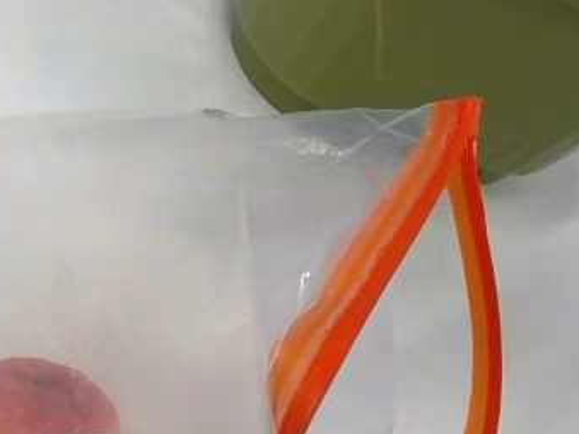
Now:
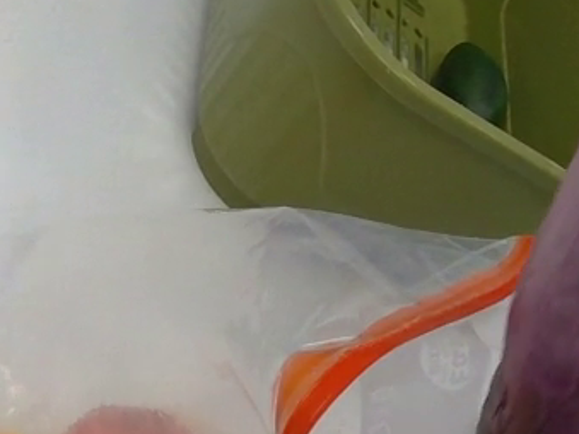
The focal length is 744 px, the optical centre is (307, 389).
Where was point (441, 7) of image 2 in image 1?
out of view
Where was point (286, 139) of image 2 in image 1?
[334, 18]
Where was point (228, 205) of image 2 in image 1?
[275, 110]
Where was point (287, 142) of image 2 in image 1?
[336, 22]
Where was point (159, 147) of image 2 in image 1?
[195, 50]
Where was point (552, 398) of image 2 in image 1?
moved
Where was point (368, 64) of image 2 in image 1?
out of view
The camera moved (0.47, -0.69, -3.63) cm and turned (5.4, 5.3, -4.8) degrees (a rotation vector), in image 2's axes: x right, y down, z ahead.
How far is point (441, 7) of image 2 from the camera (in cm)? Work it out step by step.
Match in image 1: out of view, so can't triangulate
Depth ≈ 65.6 cm
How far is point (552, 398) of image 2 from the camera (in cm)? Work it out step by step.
Match in image 1: it moved, so can't triangulate
Depth ≈ 12.7 cm
